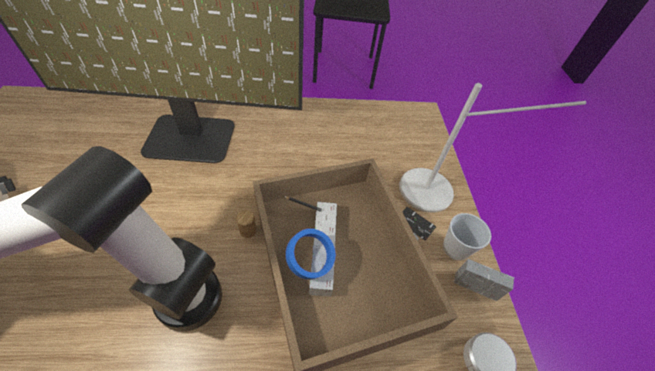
Q1. What's the z-distance of the box at (483, 280) from the camera? Answer in a sentence.
A1. I'd estimate 66.2 centimetres.

Q2. Say how much deeper point (415, 77) sits than the cylinder at (246, 223). Answer in a sentence.
A2. That's about 163.1 centimetres.

Q3. So how far is the card at (419, 223) from point (127, 264)? Tell me briefly.
A3. Best guess: 60.7 centimetres.

Q4. Is the card at (419, 223) farther from the camera than point (4, 70)? Reply YES or NO.
A4. NO

Q5. Would you say point (271, 40) or point (249, 186) is farther from the camera? Tell me briefly.
A5. Point (249, 186).

Q6. What distance is point (328, 94) from the camera at? Tell me briefly.
A6. Around 213.9 centimetres.

Q7. distance camera point (398, 284)
Tell me briefly.
A7. Approximately 70.2 centimetres.

Q8. Point (127, 264) is how far from the camera? Tell me briefly.
A8. Estimated at 47.4 centimetres.

